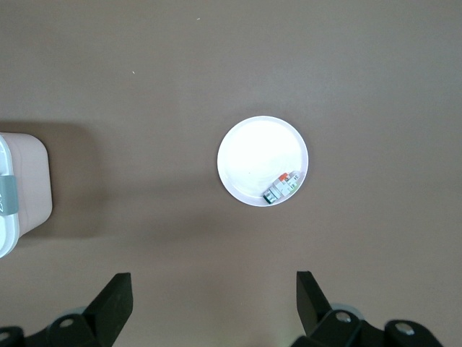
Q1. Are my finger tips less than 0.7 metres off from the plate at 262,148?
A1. yep

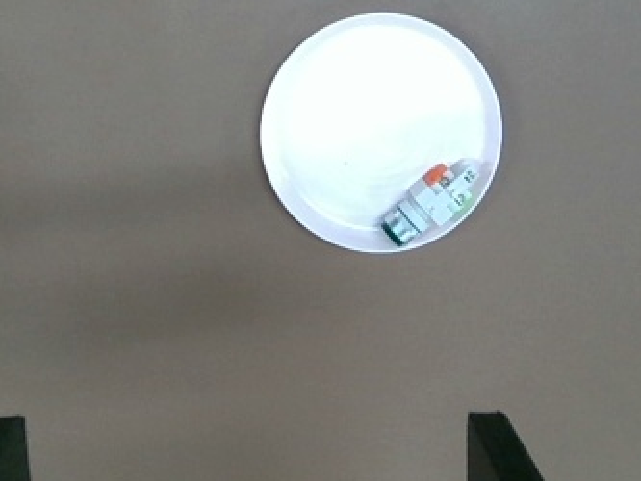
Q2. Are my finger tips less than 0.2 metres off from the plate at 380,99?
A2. nope

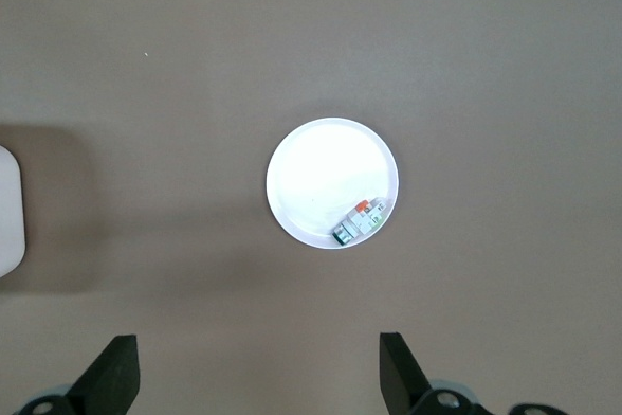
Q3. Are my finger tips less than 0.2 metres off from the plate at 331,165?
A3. nope

